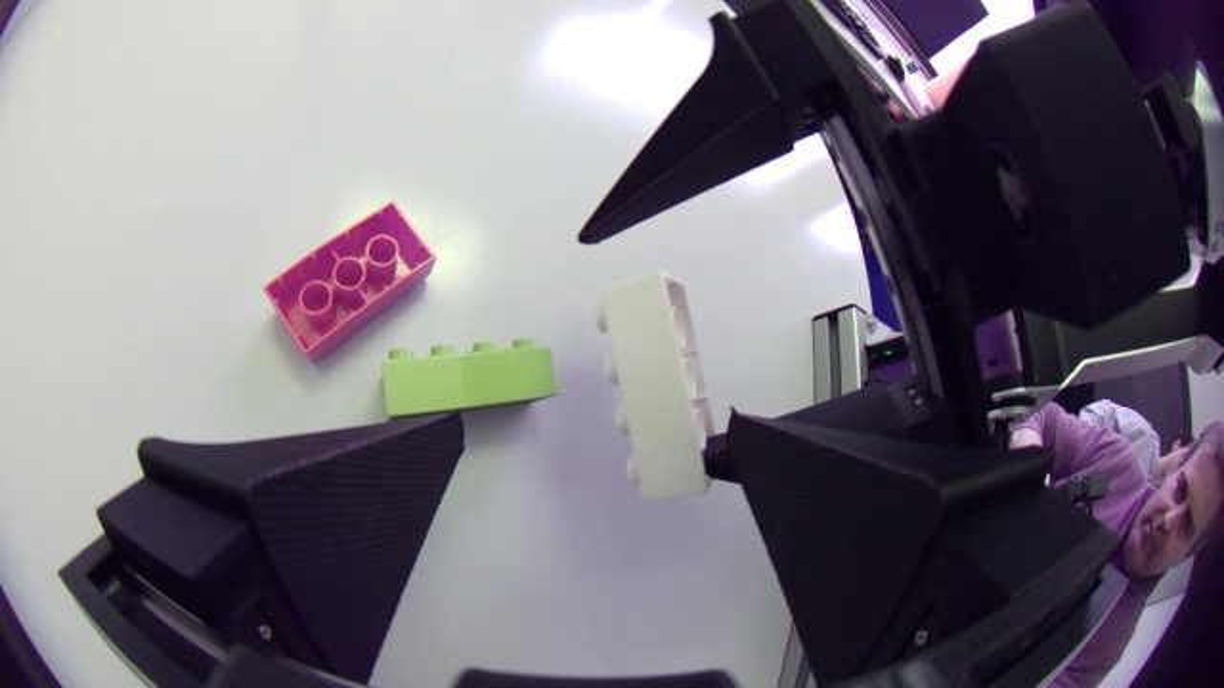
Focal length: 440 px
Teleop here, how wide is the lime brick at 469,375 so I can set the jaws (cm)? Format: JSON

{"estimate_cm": 2.1}

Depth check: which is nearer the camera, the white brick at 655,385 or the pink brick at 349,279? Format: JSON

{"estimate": "white brick"}

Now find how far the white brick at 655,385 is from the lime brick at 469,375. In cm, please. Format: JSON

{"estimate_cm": 6.6}

